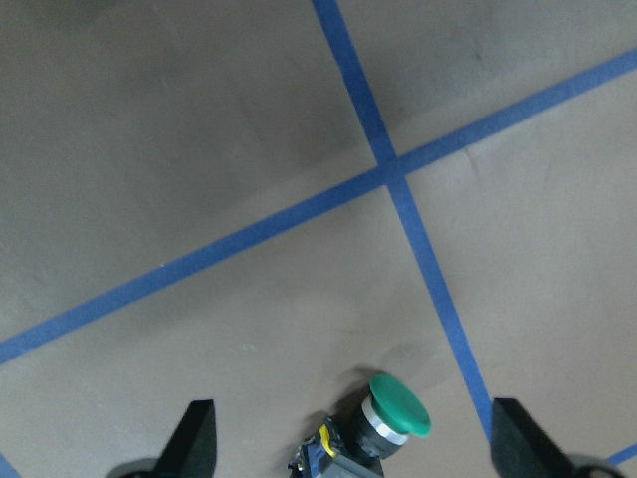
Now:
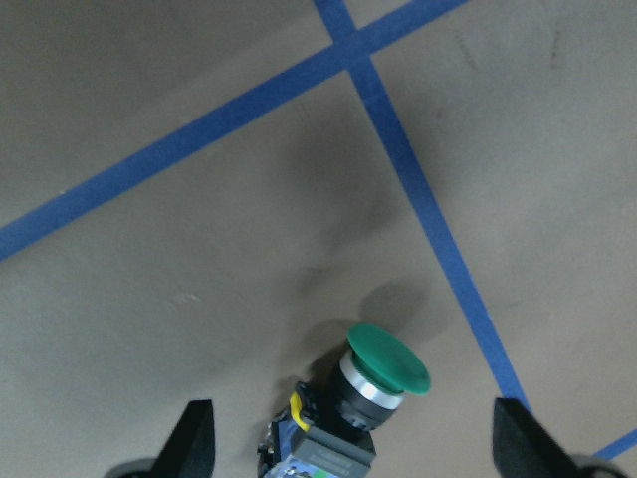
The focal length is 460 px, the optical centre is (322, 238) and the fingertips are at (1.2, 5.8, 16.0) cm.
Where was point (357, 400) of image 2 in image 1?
[374, 436]
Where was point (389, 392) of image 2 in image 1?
[398, 432]
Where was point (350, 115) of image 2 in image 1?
[386, 218]
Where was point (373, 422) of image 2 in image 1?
[385, 454]
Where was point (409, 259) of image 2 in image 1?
[420, 325]
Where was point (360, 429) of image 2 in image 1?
[374, 458]
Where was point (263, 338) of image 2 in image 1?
[301, 380]
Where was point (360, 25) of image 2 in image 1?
[400, 154]
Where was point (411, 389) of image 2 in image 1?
[415, 431]
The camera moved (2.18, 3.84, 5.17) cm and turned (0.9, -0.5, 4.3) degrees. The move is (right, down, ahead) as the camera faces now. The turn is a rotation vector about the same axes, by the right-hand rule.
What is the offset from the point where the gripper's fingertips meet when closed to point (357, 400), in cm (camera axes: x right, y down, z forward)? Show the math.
Match in image 1: (374, 436)
Lens distortion: small
Corrected for the turn = (374, 436) rotated by (-0.9, 0.5, -4.3) degrees = (394, 440)
Shift in y = 440 - 400 = 40 px
Pixels from centre = 440 - 238 = 202 px
Depth = (focal length · move down - pixels from centre · move ahead) / shift = (460 · 3.84 - 202 · 5.17) / 40 = (1766.4 - 1044.34) / 40 = 722.06 / 40 = 18.1 cm
Right of the camera = (x - centre x) · depth / focal length = (357 - 322) · 18.1 / 460 = 1.4 cm
Down from the camera = (y - centre y) · depth / focal length = (400 - 238) · 18.1 / 460 = 6.4 cm
Offset = (right, down, depth) - fingertips = (1.4, 6.4, 18.1) - (1.2, 5.8, 16.0) = (0.2, 0.6, 2.1) cm
Between the fingers? no
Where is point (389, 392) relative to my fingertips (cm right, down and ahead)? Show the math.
Match in image 1: (398, 432)
Lens distortion: small
Corrected for the turn = (398, 432) rotated by (-0.9, 0.5, -4.3) degrees = (417, 434)
Shift in y = 434 - 392 = 42 px
Pixels from centre = 434 - 238 = 196 px
Depth = (focal length · move down - pixels from centre · move ahead) / shift = (460 · 3.84 - 196 · 5.17) / 42 = (1766.4 - 1013.32) / 42 = 753.08 / 42 = 17.9 cm
Right of the camera = (x - centre x) · depth / focal length = (389 - 322) · 17.9 / 460 = 2.6 cm
Down from the camera = (y - centre y) · depth / focal length = (392 - 238) · 17.9 / 460 = 6.0 cm
Offset = (right, down, depth) - fingertips = (2.6, 6.0, 17.9) - (1.2, 5.8, 16.0) = (1.4, 0.2, 1.9) cm
Between the fingers? no
